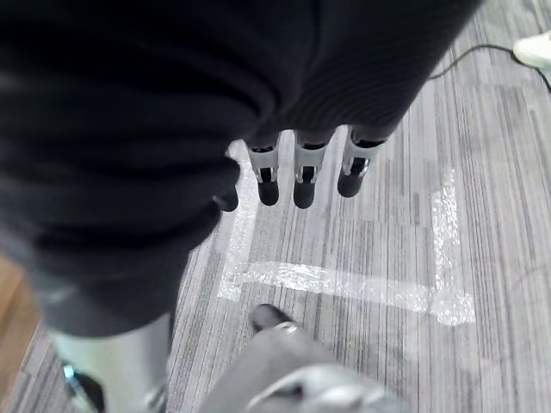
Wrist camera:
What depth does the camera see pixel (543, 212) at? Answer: 59.0 centimeters.
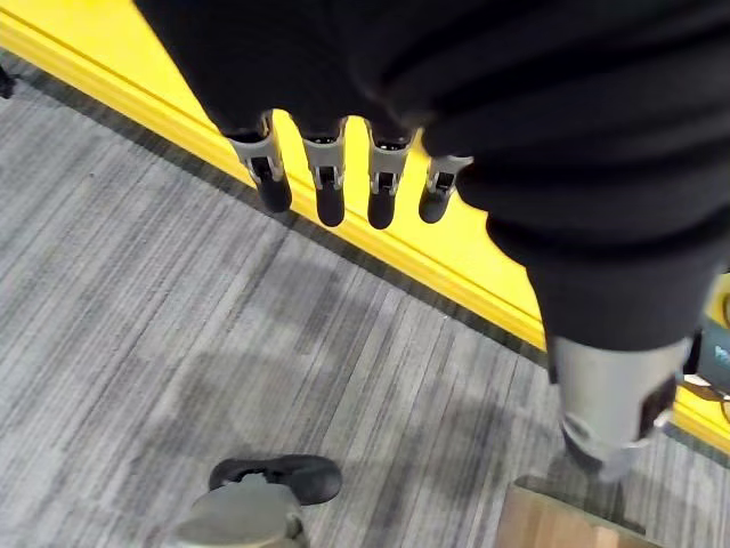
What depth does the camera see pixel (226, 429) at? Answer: 54.9 centimeters.
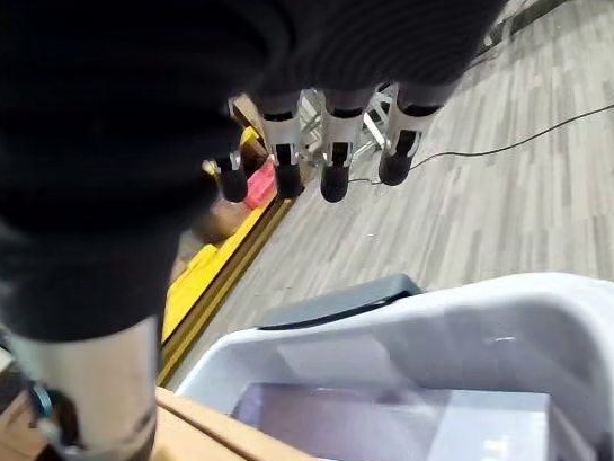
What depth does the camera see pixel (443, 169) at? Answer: 125.2 centimeters.
